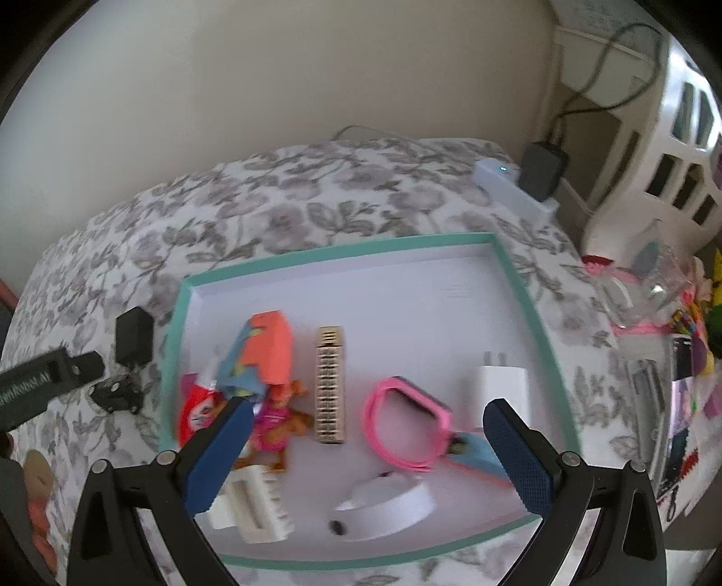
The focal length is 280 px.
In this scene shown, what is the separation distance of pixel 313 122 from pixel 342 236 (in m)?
0.276

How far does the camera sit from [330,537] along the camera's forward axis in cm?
14.3

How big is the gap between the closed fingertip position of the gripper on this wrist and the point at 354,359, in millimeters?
78

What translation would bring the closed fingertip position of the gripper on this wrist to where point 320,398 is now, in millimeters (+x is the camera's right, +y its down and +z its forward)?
(-30, 15, 42)

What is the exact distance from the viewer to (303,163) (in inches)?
13.84

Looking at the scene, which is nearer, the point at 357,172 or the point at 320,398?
the point at 320,398

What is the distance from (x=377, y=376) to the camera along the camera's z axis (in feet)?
0.655

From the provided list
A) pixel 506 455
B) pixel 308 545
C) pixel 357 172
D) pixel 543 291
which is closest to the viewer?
pixel 506 455

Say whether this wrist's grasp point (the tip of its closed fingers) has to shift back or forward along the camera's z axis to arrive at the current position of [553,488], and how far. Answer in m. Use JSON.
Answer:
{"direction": "back", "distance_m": 0.076}

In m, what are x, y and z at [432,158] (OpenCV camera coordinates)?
(0.096, -0.232, 0.350)

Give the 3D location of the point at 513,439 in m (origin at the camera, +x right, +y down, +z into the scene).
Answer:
(0.049, 0.041, 0.077)

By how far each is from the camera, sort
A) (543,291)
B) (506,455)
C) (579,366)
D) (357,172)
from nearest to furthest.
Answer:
(506,455)
(579,366)
(543,291)
(357,172)

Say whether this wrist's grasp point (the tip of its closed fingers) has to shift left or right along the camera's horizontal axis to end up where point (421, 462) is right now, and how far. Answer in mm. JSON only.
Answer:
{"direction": "right", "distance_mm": 34}

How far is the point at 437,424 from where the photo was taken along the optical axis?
0.590 feet

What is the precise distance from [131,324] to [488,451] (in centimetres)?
31.5

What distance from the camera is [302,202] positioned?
0.301 meters

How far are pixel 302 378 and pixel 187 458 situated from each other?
13.7 cm

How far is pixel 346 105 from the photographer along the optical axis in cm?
36.0

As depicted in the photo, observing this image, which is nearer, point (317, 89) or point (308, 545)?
point (308, 545)

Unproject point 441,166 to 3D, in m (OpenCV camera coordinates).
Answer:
(0.105, -0.213, 0.339)

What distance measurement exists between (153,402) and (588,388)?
0.393 m

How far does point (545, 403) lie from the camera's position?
0.178 m

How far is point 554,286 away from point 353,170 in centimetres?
28.4

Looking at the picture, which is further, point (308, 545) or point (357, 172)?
point (357, 172)

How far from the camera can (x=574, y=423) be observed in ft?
0.475

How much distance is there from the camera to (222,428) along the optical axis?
8.0 centimetres

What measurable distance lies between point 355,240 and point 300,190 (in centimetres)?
11.8
